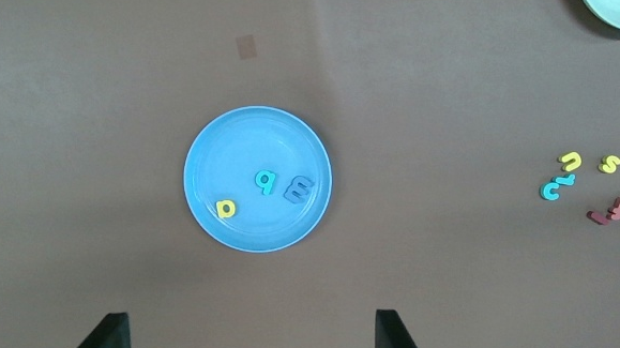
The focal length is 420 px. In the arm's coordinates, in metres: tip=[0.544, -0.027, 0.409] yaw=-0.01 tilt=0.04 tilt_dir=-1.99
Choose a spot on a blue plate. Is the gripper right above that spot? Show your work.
Blue plate: pixel (257, 167)
Going straight down, the gripper lands at: (278, 170)
Gap right in the picture ~ -0.028 m
Gap up in the picture ~ 0.004 m
Picture right, in the arm's axes = (cos(yaw), sin(yaw)) = (cos(-0.01), sin(-0.01)) = (1.000, -0.010)
Picture up, in the arm's axes = (-sin(yaw), cos(yaw)) = (0.010, 1.000)
Move = gap right * picture right + gap up * picture up = -0.028 * (1.000, -0.010) + 0.004 * (0.010, 1.000) = (-0.028, 0.004) m
Target = tip + move = (0.544, -0.027) + (-0.028, 0.004) = (0.516, -0.023) m
Length of the move = sqrt((-0.028)**2 + 0.004**2) = 0.028 m
Lined up (within 0.02 m)? 0.028 >= 0.02, so no
